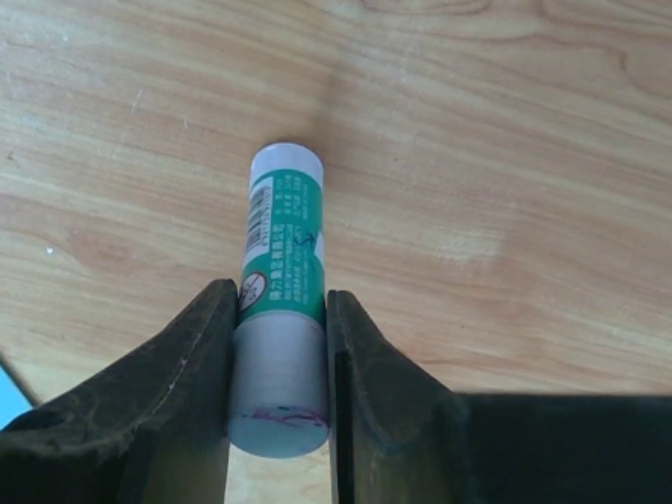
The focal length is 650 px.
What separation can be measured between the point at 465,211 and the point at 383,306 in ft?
0.13

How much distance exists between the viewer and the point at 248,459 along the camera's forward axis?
0.24 meters

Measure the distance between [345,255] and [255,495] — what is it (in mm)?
113

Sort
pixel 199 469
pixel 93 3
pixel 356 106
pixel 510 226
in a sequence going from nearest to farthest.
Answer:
1. pixel 199 469
2. pixel 93 3
3. pixel 356 106
4. pixel 510 226

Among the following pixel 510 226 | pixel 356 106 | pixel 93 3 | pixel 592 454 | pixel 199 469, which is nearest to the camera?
pixel 592 454

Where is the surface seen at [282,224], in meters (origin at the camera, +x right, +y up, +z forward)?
(-0.012, 0.006, 0.149)

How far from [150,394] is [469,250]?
13.7 cm

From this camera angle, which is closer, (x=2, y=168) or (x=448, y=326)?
(x=2, y=168)

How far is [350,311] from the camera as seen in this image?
4.82 inches

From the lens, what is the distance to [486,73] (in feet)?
0.57

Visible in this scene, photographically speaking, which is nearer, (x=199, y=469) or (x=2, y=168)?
(x=199, y=469)

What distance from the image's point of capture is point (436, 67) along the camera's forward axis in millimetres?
172

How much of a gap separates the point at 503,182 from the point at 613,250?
0.05 m

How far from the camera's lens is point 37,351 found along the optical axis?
0.21m

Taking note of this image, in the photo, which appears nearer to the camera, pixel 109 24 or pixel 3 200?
pixel 109 24

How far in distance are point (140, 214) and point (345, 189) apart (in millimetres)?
60

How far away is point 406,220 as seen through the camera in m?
0.20

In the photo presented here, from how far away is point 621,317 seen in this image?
222 mm

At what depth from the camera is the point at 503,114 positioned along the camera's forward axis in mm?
180

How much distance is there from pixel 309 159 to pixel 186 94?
0.121 ft

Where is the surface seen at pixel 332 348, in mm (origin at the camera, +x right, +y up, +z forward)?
(-1, -17, 115)

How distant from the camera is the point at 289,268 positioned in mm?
140

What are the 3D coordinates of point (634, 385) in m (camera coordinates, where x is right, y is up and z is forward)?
(0.107, -0.047, 0.239)
